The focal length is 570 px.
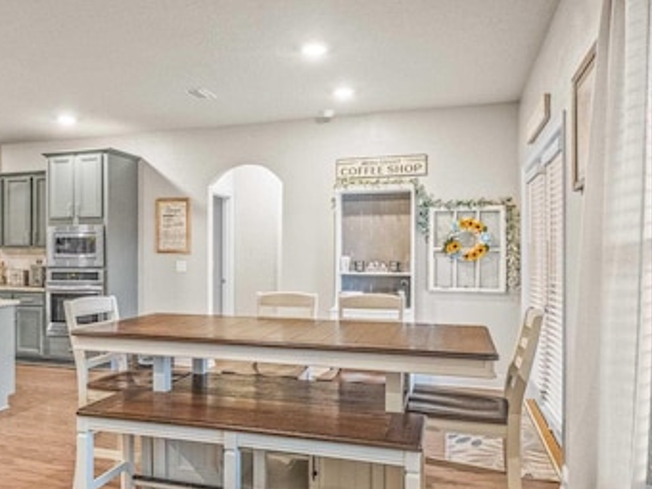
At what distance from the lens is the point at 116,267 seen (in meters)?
5.92

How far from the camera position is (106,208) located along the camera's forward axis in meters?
5.80

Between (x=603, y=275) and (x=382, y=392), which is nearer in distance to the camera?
(x=603, y=275)

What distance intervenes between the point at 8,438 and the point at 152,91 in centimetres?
290

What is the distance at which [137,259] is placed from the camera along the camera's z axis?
6314 millimetres

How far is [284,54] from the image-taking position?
393 cm

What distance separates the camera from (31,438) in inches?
144

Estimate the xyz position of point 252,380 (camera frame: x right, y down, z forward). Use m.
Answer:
(-0.38, 0.68, 2.82)

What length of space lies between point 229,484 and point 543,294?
9.72 ft

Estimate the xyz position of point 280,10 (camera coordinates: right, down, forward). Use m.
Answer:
(-0.27, -1.30, 3.22)

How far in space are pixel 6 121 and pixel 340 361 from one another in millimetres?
5071

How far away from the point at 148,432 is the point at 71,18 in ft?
7.92

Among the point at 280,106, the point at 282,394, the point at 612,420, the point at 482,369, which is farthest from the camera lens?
the point at 280,106

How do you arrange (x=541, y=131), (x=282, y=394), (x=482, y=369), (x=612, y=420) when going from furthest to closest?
(x=541, y=131) > (x=282, y=394) > (x=482, y=369) > (x=612, y=420)

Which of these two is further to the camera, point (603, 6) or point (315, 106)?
point (315, 106)

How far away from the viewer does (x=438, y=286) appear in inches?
218

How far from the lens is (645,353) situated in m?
1.67

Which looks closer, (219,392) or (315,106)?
(219,392)

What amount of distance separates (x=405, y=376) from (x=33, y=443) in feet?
8.53

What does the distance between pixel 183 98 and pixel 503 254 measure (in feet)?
10.5

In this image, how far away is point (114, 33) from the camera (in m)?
3.45

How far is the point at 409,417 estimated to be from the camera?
7.50 feet

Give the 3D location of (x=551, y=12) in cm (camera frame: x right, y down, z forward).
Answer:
(125, -131, 344)
